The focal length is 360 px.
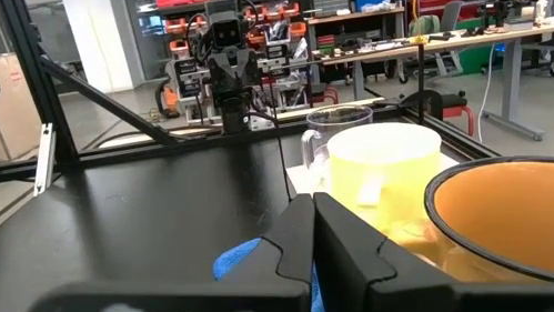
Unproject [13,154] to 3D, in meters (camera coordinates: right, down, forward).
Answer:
(-2.415, -0.011, 3.264)

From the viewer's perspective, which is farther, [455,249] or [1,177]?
[1,177]

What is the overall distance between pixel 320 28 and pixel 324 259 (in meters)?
3.911

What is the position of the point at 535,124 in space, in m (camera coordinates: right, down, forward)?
(1.975, -0.238, 2.719)

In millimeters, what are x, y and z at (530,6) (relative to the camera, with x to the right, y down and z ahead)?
(1908, -1131, 2656)

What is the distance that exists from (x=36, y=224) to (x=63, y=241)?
0.314ft

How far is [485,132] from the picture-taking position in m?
2.732

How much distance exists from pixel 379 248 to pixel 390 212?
0.190 meters

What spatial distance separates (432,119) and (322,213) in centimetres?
66.8

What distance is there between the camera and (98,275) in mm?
408

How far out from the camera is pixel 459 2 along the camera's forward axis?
326.7cm

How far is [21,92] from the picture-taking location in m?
3.351

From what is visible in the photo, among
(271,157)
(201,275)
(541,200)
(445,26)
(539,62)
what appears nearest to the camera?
(541,200)

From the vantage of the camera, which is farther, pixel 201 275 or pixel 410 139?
pixel 201 275

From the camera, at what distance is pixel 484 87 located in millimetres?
3380

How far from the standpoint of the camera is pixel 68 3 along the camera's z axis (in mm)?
4459

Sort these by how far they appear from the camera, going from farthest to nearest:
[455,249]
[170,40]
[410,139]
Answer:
1. [170,40]
2. [410,139]
3. [455,249]

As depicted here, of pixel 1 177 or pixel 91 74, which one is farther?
pixel 91 74

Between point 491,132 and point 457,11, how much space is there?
1.288 metres

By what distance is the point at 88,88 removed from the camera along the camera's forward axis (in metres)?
0.723

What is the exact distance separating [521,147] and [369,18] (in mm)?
2064

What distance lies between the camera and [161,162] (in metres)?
0.722

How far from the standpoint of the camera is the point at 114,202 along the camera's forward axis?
58.2cm
